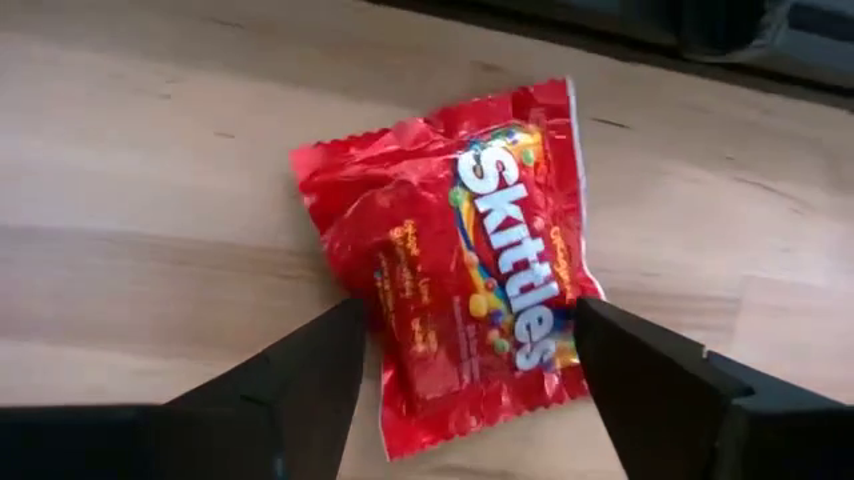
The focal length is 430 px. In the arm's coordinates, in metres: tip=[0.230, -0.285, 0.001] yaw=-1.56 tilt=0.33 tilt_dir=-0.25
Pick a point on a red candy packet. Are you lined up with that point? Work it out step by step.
Red candy packet: at (454, 288)
Spot straight below the gripper: (477, 313)
Error right in the image: about -0.006 m
Error up in the image: about 0.007 m
Image right, in the arm's axes = (cos(yaw), sin(yaw)) = (cos(-1.56), sin(-1.56)) = (0.011, -1.000)
Image up, in the arm's axes = (-sin(yaw), cos(yaw)) = (1.000, 0.011)
Move = error right * image right + error up * image up = -0.006 * (0.011, -1.000) + 0.007 * (1.000, 0.011) = (0.007, 0.006) m
Target = tip + move = (0.230, -0.285) + (0.007, 0.006) = (0.237, -0.279) m
Distance to move = sqrt(0.007^2 + 0.006^2) = 0.009 m
Lined up (within 0.02 m)? 0.009 < 0.02, so yes
